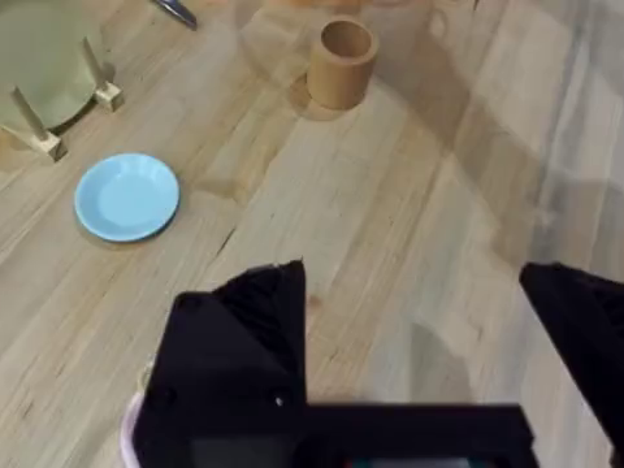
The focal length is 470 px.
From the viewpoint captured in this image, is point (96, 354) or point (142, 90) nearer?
point (96, 354)

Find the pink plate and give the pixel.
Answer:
(129, 429)

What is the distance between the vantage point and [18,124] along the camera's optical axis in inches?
14.03

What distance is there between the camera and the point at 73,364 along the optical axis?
1.050ft

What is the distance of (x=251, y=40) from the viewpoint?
46.8 centimetres

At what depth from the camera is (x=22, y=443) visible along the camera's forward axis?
0.296m

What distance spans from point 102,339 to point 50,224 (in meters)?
0.103

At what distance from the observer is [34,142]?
1.212ft

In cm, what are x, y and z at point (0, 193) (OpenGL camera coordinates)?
(-24.3, 3.2, -36.8)

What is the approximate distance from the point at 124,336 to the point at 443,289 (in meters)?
0.243

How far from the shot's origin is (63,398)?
0.310m

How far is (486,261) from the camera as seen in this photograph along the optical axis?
0.390 m

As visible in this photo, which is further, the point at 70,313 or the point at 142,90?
the point at 142,90

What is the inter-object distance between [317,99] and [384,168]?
9.0cm

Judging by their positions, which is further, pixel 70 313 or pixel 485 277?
pixel 485 277

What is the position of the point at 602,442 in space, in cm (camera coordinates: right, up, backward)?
(20.7, -14.9, -33.7)

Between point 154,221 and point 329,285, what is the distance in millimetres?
144

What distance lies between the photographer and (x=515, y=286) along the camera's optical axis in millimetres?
382
